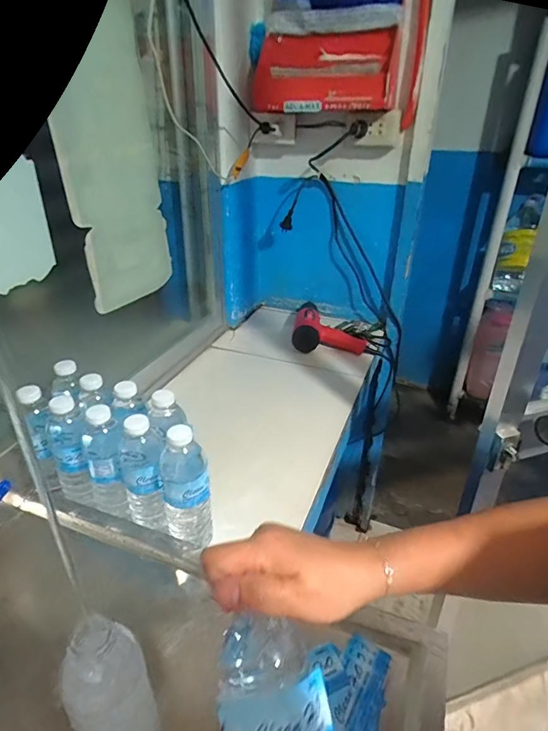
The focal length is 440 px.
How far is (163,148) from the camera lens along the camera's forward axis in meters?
1.106

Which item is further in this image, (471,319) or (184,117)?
(471,319)

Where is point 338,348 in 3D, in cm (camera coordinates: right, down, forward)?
(16.9, -4.4, 115.6)

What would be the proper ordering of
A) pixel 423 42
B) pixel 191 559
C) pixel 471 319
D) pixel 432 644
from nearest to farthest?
pixel 432 644
pixel 191 559
pixel 423 42
pixel 471 319

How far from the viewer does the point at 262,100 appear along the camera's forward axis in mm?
1047

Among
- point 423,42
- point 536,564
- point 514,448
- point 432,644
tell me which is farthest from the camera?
point 423,42

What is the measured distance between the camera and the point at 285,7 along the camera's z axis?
42.29 inches

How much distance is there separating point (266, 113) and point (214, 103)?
0.130 m

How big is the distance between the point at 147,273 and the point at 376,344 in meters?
0.619

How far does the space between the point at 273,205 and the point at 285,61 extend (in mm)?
333

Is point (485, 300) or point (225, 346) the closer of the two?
point (225, 346)

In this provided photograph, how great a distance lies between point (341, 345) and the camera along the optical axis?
1.161 metres

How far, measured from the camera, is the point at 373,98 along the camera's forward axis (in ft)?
3.126

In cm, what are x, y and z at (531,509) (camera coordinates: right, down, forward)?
(20.8, 11.6, 35.5)

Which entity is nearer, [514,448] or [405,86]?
[514,448]

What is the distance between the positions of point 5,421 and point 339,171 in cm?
95.5

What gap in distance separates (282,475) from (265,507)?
0.093 meters

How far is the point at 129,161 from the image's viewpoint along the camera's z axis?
792 mm

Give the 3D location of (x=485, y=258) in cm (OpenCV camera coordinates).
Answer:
(101.6, -51.3, 210.9)

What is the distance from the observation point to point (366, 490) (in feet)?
5.172

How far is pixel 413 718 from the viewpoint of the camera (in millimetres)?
441

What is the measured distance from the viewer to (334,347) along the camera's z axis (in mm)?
1156

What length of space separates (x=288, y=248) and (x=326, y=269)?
0.407 ft
